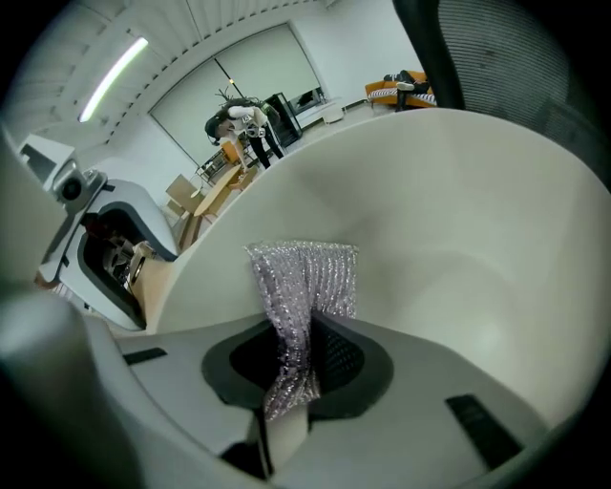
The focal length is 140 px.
I want to know how far point (326, 185) is from the camera. I need it in centimetres. Reply in plain English.
9.0 cm or so.
I want to know how far point (217, 255) is from the camera. I need it in centimetres. Reply in plain English.
8.3 cm or so.
I want to know how far point (332, 230) is from the camera. I need it in centimetres. Reply in plain English.
10.9 cm or so.
I want to know how far point (189, 200) is from the camera. I need it in centimetres. Reply in plain English.
287.2 cm or so.
I want to know how far point (173, 290) is from the camera. I need it in centimetres. Reply in plain English.
7.3 cm or so.
I want to know how far point (184, 310) is from the camera. I need it in centimetres. Reply in plain English.
7.6 cm or so.
need distance point (237, 166) to point (326, 185)
I need it in centimetres. Reply in plain English.
244.6 cm
